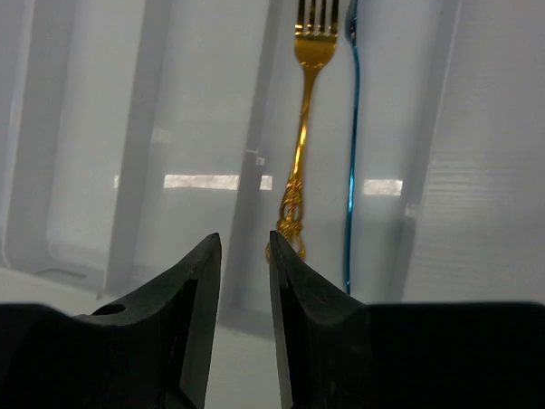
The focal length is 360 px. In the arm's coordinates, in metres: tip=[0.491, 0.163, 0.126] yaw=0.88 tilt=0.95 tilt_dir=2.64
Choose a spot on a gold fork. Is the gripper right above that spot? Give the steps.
Gold fork: pixel (314, 42)
Spot straight below the gripper: (285, 229)
Gap right in the picture ≈ 0.023 m
Gap up in the picture ≈ 0.119 m
Picture right, in the arm's axes = (cos(yaw), sin(yaw)) = (cos(0.88), sin(0.88)) = (0.637, 0.771)
Picture up, in the arm's axes = (-sin(yaw), cos(yaw)) = (-0.771, 0.637)
Move = gap right × picture right + gap up × picture up = 0.023 × (0.637, 0.771) + 0.119 × (-0.771, 0.637) = (-0.077, 0.094) m
New position = tip + move = (0.491, 0.163) + (-0.077, 0.094) = (0.414, 0.257) m
Distance to move = √((-0.077)² + 0.094²) = 0.122 m
Lined up (within 0.02 m)? 0.122 ≥ 0.02, so no
